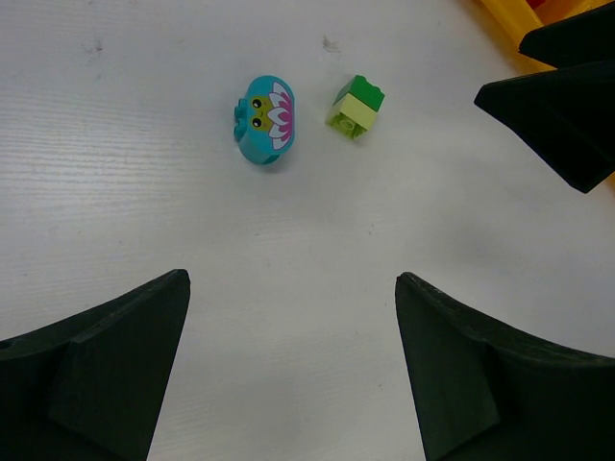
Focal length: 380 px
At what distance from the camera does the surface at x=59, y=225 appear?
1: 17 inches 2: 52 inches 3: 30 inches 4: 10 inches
4
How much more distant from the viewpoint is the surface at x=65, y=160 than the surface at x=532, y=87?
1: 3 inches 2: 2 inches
1
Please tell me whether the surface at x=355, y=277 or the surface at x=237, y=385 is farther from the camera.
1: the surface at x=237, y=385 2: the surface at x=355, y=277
2
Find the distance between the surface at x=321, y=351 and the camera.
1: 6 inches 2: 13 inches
2
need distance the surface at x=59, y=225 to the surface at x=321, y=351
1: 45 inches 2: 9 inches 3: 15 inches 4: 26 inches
2
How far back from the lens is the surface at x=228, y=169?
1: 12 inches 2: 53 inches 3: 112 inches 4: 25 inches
1
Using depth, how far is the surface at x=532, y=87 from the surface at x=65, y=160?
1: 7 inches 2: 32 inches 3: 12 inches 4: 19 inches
3
